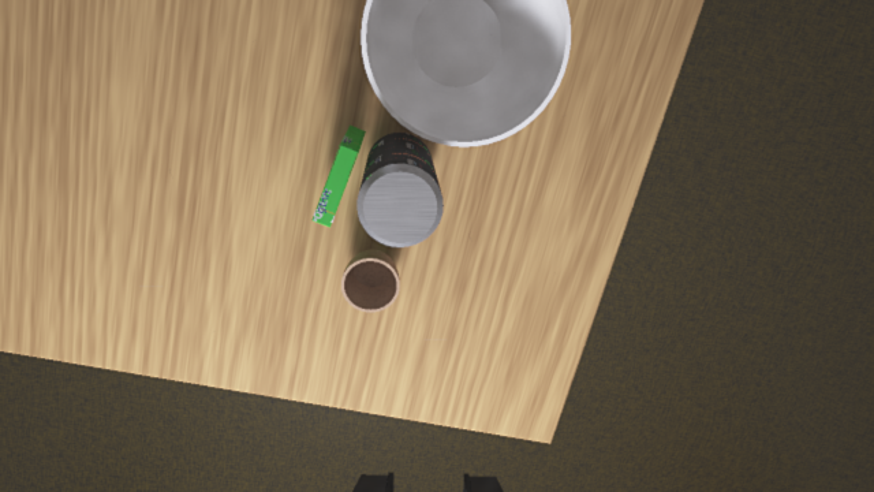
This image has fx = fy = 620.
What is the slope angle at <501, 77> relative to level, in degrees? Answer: 45
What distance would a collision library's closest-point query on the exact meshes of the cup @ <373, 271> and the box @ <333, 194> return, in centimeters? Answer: 4.5
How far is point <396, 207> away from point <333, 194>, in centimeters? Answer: 6.1
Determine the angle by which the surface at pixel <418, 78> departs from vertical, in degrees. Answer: 47
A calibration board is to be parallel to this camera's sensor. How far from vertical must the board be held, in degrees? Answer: 71
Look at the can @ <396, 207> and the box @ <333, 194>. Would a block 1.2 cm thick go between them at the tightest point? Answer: no
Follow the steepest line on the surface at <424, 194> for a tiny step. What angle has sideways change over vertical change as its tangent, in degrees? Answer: 90
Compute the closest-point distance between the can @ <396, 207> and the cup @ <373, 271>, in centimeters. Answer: 4.3
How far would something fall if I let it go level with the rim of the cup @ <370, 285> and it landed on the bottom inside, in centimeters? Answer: 3.6
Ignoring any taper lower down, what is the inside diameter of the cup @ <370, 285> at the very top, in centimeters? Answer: 4.2
